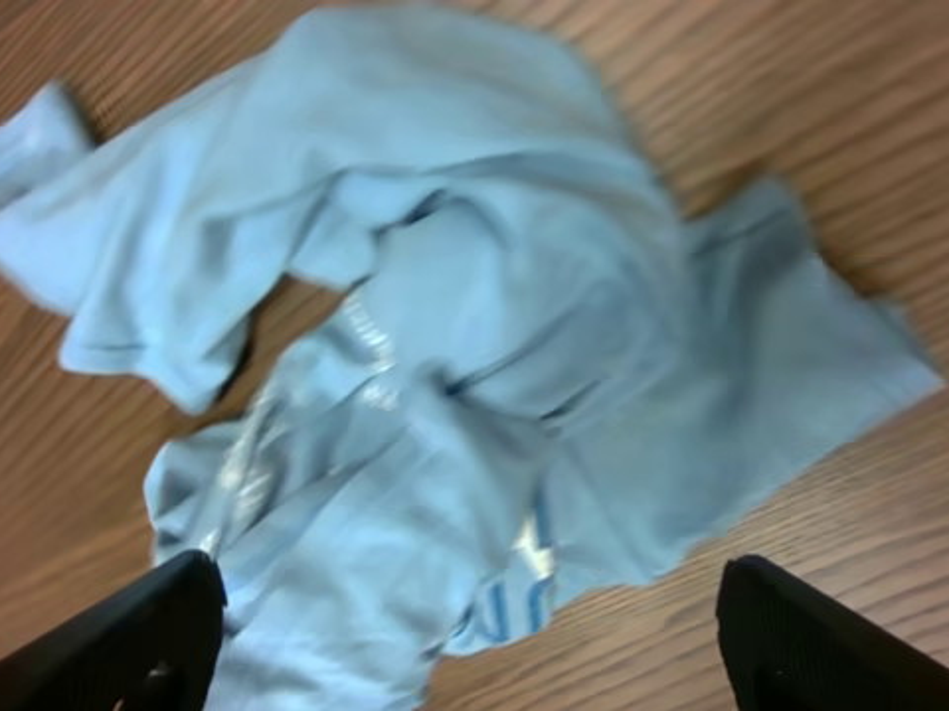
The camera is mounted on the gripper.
Q1. My fingers vs the cloth at column 586, row 364: how far apart, left to right? Tell me briefly.
A1. Roughly 42 millimeters right.

Q2. Along the approach vector, what's the offset from the TCP to the cloth at column 586, row 364? Tell me briefly.
A2. Looks like 138 millimeters.

